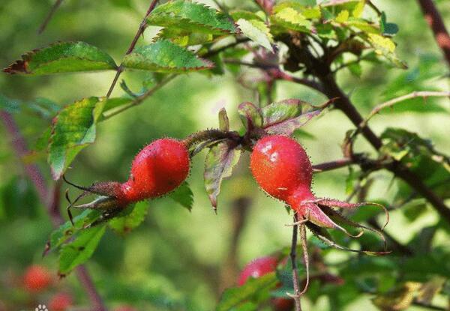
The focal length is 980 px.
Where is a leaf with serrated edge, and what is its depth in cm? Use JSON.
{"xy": [63, 60], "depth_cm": 23.4}
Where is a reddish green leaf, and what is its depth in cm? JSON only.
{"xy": [219, 168], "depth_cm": 23.4}
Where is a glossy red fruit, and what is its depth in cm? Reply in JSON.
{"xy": [282, 167], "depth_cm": 22.6}
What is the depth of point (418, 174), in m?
0.304
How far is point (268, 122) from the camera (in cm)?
24.2
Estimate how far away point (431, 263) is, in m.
0.317
